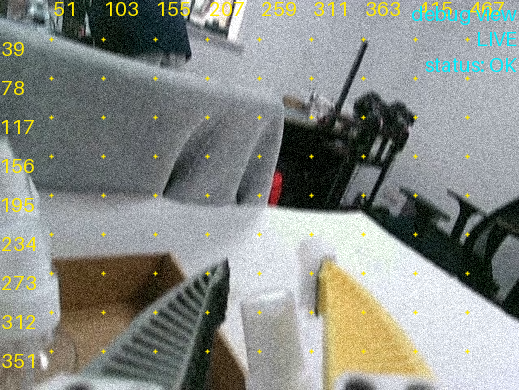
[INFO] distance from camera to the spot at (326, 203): 2181 mm
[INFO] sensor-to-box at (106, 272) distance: 315 mm
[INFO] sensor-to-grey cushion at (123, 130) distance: 458 mm
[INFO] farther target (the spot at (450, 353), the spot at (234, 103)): the spot at (234, 103)
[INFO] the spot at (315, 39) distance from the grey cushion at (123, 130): 2351 mm
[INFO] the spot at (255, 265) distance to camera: 469 mm
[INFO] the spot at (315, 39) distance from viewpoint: 2518 mm
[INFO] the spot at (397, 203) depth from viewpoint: 2719 mm
